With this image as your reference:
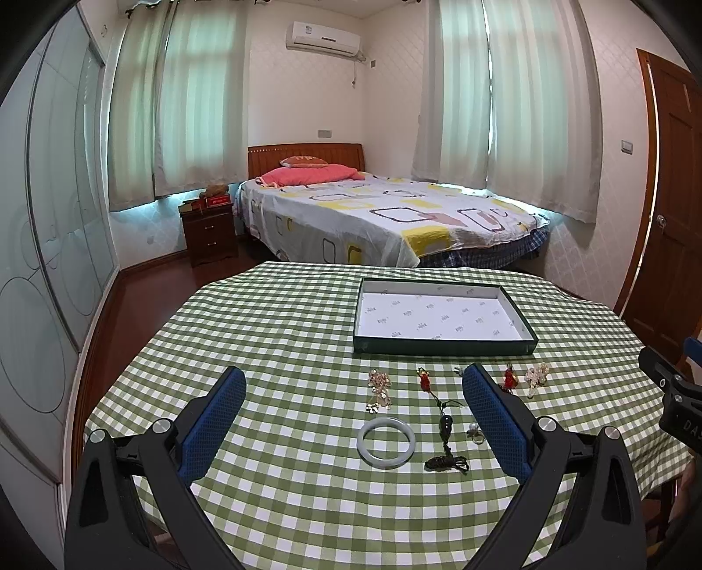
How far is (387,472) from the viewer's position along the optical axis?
9.82 inches

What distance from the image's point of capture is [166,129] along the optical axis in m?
1.534

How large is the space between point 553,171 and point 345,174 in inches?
68.97

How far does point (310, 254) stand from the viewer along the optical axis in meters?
1.268

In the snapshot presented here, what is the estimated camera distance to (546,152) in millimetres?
1265

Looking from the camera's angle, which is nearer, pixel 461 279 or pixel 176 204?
pixel 461 279

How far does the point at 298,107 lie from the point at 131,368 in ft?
9.310

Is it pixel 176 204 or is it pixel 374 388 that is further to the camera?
pixel 176 204

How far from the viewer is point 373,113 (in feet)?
8.335

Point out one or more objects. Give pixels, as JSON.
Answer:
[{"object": "pale jade bangle", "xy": [386, 443]}, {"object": "cord", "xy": [446, 432]}]

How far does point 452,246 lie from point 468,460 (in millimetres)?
779

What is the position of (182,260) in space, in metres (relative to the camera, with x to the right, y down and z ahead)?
(-1.605, -0.310, 2.119)

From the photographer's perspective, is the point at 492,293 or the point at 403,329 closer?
the point at 403,329

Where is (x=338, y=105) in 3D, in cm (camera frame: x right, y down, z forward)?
(-19.2, -211.2, 249.2)

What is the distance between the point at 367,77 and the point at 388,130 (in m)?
0.813

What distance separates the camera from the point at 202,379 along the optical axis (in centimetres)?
36.0

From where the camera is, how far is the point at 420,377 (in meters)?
0.373

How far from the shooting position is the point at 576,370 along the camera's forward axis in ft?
1.165
